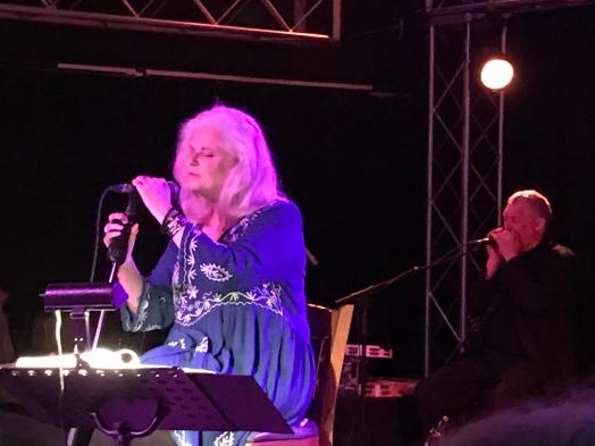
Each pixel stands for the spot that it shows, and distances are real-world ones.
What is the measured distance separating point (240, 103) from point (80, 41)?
1.13 meters

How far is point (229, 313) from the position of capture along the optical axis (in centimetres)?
353

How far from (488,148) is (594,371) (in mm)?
1369

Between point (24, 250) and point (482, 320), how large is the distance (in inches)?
91.0

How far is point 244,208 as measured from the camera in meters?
3.66

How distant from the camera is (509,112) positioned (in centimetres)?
741

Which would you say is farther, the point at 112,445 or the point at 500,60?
the point at 500,60

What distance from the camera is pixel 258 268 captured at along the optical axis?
349cm

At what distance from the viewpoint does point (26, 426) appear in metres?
5.20

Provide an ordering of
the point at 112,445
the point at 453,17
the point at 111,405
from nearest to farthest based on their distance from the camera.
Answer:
the point at 111,405, the point at 112,445, the point at 453,17

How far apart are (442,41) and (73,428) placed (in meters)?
4.65

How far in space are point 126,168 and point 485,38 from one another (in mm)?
2060

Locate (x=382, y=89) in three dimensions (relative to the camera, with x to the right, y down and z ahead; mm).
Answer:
(472, -750, 7571)

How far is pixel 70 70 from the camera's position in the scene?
6425mm

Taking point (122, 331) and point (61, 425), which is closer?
point (61, 425)

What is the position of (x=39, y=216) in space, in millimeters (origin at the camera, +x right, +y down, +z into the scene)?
(-1328, -35, 6852)

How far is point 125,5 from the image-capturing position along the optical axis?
625cm

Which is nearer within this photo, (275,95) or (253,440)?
(253,440)

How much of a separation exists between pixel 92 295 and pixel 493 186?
4.60m

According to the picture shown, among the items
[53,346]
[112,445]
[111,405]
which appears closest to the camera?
[111,405]

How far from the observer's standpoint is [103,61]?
21.3 feet

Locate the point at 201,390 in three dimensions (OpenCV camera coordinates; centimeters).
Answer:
(-21, 36, 289)

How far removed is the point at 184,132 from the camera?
378cm
